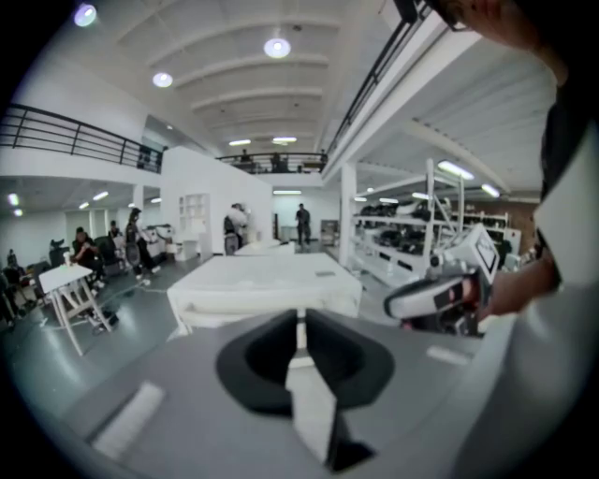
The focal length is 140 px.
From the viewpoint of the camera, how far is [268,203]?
3.771 metres

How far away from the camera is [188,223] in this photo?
3.566 metres

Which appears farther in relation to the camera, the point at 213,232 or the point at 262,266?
the point at 213,232

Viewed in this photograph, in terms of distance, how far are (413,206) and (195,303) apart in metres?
1.912

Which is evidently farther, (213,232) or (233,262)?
(213,232)

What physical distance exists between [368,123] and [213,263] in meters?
2.495

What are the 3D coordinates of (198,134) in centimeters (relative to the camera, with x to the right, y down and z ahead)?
(-468.5, -493.4, 475.8)

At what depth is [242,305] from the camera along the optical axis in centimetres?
25.3

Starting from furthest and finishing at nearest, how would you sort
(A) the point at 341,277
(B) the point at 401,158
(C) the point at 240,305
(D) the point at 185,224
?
(D) the point at 185,224, (B) the point at 401,158, (A) the point at 341,277, (C) the point at 240,305

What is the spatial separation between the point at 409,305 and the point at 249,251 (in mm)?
1731

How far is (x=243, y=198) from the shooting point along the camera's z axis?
12.172ft

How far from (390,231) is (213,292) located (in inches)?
88.23

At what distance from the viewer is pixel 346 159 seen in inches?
101.58

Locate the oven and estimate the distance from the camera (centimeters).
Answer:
[267, 284], 28.7 centimeters

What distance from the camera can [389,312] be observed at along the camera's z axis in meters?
0.136

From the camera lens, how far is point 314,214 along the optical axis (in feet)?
19.314

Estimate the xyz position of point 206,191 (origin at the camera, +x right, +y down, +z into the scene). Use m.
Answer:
(-2.725, -1.432, 3.544)

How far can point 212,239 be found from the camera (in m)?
3.785
